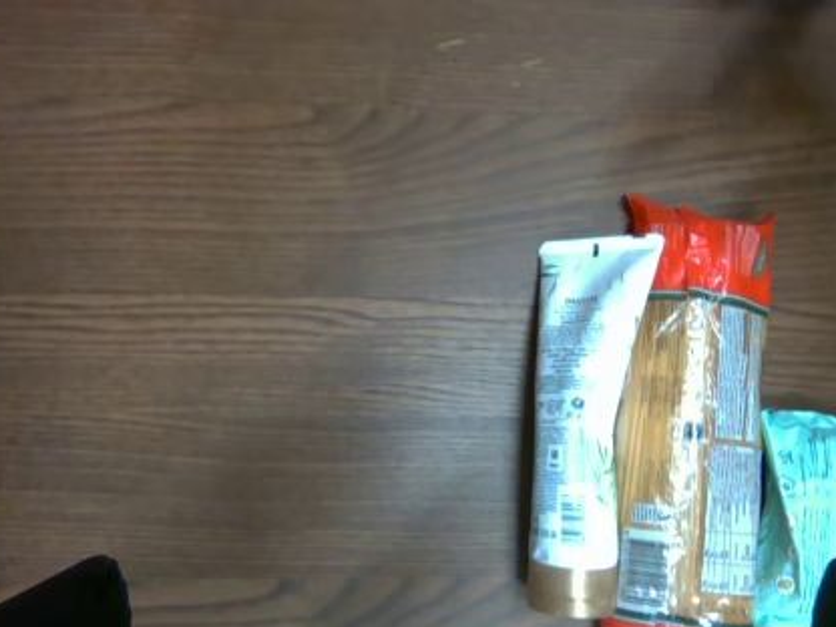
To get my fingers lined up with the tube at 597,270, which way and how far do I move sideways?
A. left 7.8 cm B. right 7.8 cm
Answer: B.
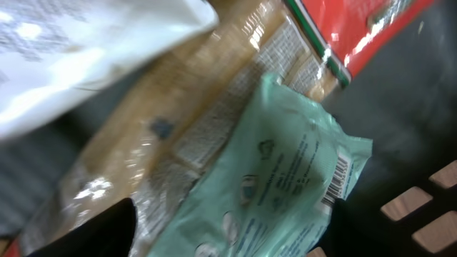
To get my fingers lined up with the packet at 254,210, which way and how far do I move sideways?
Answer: Right 1.1 cm
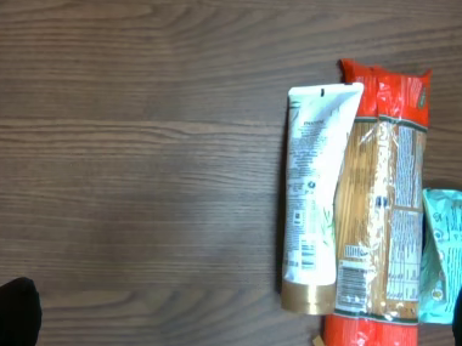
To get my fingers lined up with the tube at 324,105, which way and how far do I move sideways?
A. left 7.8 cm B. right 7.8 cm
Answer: B.
